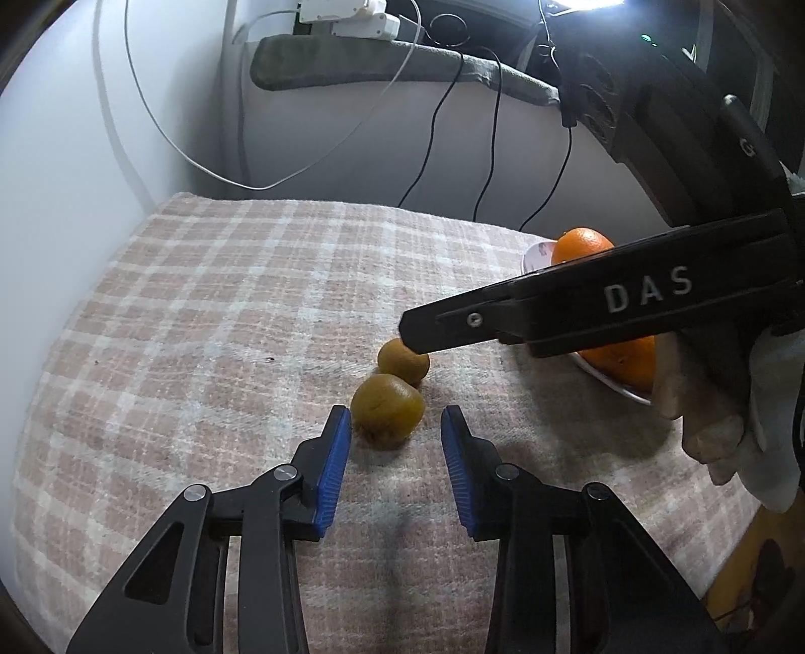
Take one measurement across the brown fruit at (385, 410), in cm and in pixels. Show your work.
True span ≈ 3.2 cm
Endpoints: (356, 390), (413, 430)
Span in pixels = √((413 - 356)² + (430 - 390)²) = 70 px
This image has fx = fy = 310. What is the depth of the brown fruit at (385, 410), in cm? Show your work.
Distance = focal length · true span / span in pixels = 310 · 3.2 / 70 = 14.2 cm
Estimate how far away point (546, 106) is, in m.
0.316
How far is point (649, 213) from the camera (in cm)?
41.9
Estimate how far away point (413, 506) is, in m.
0.123
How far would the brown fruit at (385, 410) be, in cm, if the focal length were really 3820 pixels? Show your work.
Distance = focal length · true span / span in pixels = 3820 · 3.2 / 70 = 174.6 cm
